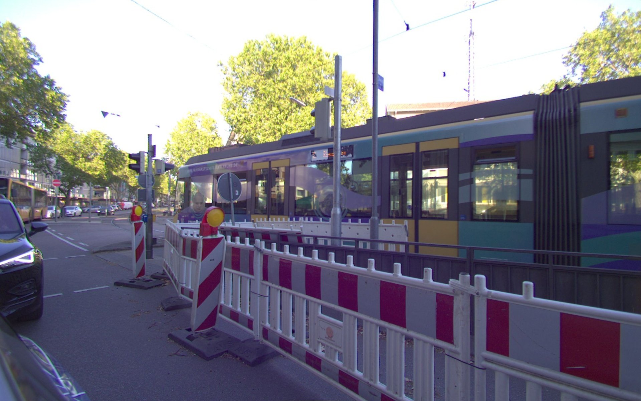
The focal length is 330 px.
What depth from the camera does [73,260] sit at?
9.01 meters

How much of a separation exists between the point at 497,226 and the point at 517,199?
50cm

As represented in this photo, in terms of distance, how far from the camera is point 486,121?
5562mm

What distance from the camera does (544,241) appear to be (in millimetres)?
5076

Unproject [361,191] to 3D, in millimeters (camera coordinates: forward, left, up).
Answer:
(7131, -982, 164)

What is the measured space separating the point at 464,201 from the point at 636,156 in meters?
2.21

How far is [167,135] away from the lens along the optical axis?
61.9m

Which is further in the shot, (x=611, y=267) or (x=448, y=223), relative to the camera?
(x=448, y=223)

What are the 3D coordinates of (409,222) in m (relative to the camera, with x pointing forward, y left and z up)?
(5.76, -1.62, -0.39)

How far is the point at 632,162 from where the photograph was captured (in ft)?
14.7

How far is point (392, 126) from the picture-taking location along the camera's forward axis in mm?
6935

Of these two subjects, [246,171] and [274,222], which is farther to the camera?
[246,171]

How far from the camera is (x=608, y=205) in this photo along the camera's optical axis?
180 inches

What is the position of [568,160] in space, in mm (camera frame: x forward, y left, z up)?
(4850, -3685, 549)

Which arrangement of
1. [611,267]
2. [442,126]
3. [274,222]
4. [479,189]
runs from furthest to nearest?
[274,222] > [442,126] > [479,189] > [611,267]

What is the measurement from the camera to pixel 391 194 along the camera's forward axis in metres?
9.45

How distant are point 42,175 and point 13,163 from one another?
12.1 meters

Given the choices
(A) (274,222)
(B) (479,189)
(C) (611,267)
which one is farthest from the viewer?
(A) (274,222)

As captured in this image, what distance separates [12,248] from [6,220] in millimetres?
1161

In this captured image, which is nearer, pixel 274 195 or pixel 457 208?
pixel 457 208

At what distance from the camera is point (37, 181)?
68.8 m

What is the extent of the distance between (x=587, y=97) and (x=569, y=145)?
0.76m

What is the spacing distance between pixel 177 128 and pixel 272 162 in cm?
6430
